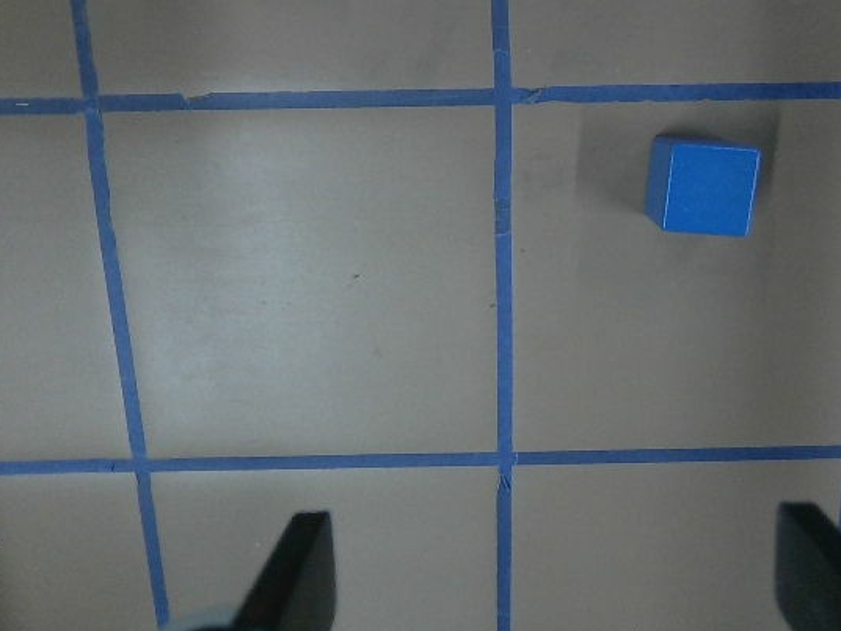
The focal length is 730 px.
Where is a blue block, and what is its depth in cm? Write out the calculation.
Position in the image: (703, 181)
Edges: (648, 181), (754, 193)
Apparent span = sqrt((754 - 648)^2 + (193 - 181)^2) = 107 px
Real span ≈ 6.1 cm
Depth = focal length * real span / apparent span = 730 * 6.1 / 107 = 41.6 cm
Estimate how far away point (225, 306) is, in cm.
46.7
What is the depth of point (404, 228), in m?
0.46
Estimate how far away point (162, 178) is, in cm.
44.7
